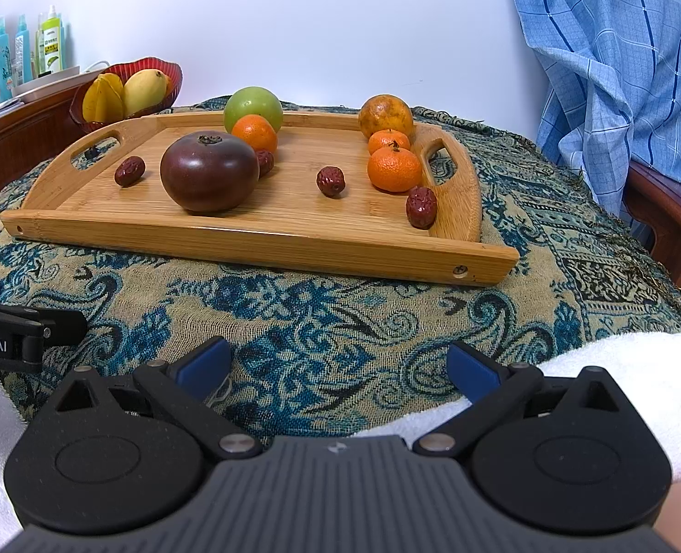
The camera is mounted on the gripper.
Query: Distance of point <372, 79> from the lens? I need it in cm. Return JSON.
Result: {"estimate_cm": 63.1}
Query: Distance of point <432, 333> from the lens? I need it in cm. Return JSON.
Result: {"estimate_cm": 16.4}
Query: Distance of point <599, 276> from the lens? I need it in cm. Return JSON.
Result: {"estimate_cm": 20.5}
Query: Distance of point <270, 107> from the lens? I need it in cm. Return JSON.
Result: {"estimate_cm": 28.5}
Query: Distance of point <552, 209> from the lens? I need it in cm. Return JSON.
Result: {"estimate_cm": 28.0}
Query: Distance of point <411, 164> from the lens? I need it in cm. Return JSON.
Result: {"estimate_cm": 23.5}
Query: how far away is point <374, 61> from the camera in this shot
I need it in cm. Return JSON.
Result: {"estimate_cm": 60.6}
